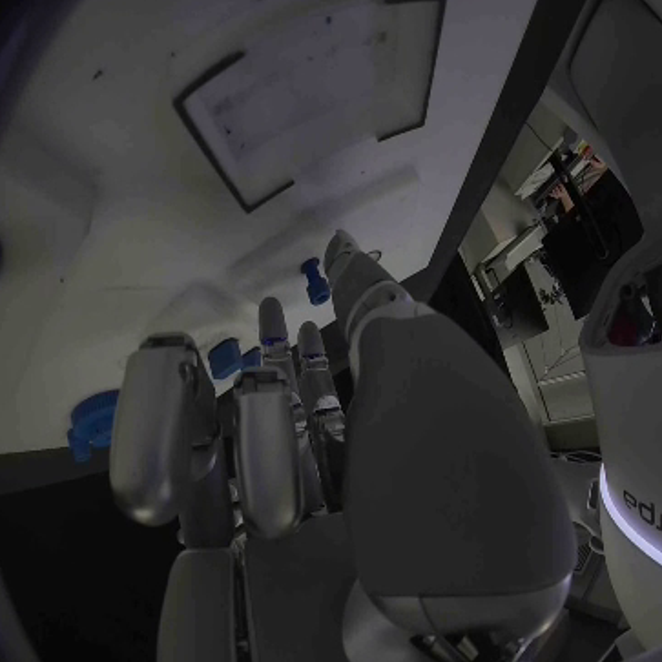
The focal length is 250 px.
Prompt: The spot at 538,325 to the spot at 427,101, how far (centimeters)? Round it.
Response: 158 cm

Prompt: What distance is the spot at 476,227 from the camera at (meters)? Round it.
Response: 1.12 m

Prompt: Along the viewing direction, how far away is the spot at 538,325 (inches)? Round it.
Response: 44 in

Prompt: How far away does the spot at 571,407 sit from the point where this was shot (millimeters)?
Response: 2501 mm

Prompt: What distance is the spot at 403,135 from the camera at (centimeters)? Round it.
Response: 10 cm

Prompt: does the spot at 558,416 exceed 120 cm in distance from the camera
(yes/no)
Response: Yes

